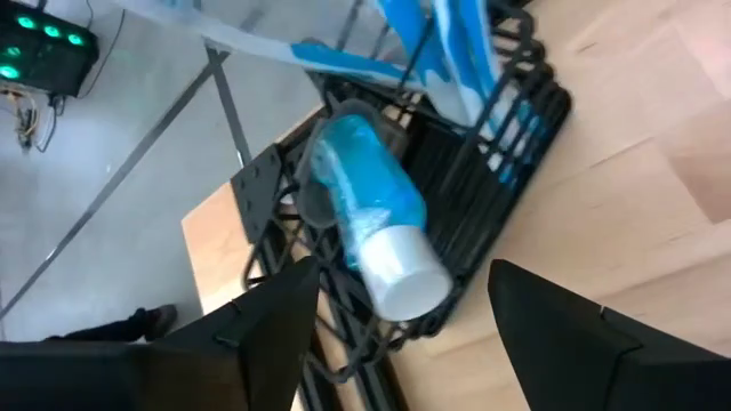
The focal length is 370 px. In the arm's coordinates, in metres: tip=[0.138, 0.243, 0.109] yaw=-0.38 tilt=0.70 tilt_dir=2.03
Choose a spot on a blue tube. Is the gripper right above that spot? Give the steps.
Blue tube: at (366, 217)
Going straight down, the gripper lands at: (403, 273)
Error right in the image ≈ -0.016 m
Error up in the image ≈ 0.017 m
Image right, in the arm's axes = (cos(yaw), sin(yaw)) = (cos(-0.38), sin(-0.38)) = (0.929, -0.371)
Image up, in the arm's axes = (-sin(yaw), cos(yaw)) = (0.371, 0.929)
Move = error right × image right + error up × image up = -0.016 × (0.929, -0.371) + 0.017 × (0.371, 0.929) = (-0.009, 0.022) m
Goal = tip + move = (0.138, 0.243) + (-0.009, 0.022) = (0.129, 0.265) m
Length of the move = √((-0.009)² + 0.022²) = 0.024 m
Lined up (within 0.02 m)? 0.024 ≥ 0.02, so no
